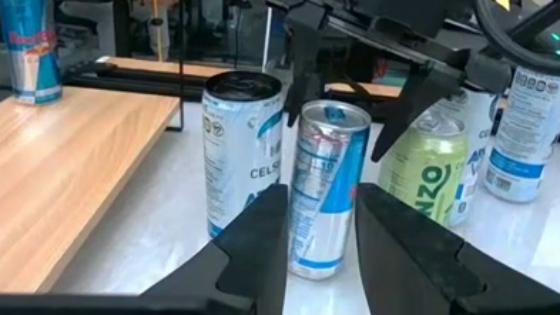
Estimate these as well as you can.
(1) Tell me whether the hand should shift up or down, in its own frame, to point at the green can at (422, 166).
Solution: Down.
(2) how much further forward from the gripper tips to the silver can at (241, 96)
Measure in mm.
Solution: 195 millimetres.
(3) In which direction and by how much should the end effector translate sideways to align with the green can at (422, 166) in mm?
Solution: Right by 103 millimetres.
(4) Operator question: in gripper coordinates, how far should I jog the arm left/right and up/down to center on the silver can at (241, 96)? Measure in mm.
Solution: Left by 34 millimetres, then down by 33 millimetres.
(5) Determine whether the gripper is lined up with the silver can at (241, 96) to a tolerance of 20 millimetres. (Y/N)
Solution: N.
